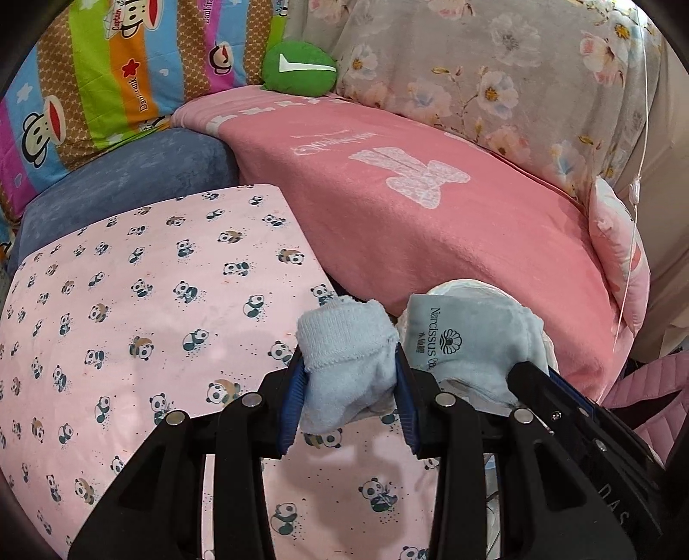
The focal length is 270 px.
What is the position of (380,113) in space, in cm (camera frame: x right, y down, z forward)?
(11.3, -64.2, 85.8)

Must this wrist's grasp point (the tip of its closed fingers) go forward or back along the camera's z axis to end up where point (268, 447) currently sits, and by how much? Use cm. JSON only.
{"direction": "back", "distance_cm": 6.9}

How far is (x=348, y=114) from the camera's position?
77.6cm

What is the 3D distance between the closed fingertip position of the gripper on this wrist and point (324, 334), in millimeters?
40

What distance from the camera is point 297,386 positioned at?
8.8 cm

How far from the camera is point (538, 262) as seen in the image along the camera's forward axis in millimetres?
397

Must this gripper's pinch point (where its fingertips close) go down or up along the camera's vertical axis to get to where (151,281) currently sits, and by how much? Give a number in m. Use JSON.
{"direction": "up", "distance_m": 0.035}

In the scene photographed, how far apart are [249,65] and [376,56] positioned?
0.544 m

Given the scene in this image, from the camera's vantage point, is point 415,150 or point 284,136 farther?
point 415,150

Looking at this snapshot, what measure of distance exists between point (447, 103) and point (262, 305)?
3.180ft

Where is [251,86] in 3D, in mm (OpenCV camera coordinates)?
(-439, -869, 879)

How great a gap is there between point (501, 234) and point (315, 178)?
1.209ft

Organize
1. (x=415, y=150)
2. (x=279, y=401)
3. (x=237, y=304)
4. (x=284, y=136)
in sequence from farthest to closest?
(x=415, y=150) > (x=284, y=136) > (x=237, y=304) > (x=279, y=401)

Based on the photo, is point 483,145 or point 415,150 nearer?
point 415,150

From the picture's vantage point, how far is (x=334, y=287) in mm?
593

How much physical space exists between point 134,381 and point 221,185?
657 mm

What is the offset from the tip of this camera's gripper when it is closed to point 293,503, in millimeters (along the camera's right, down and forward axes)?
(-48, 152, 31)

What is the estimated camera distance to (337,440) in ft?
0.687

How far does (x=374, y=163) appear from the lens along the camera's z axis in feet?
1.647

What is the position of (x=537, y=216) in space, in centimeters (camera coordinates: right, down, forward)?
(45.6, -16.0, 51.7)

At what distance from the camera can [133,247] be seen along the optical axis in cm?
30.4

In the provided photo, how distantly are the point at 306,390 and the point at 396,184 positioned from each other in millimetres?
431

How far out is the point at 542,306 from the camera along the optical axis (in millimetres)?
337

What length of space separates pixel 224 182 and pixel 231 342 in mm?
624

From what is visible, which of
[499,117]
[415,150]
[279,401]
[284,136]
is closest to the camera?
[279,401]

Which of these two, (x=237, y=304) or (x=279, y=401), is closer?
(x=279, y=401)

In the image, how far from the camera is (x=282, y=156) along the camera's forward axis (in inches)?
20.02
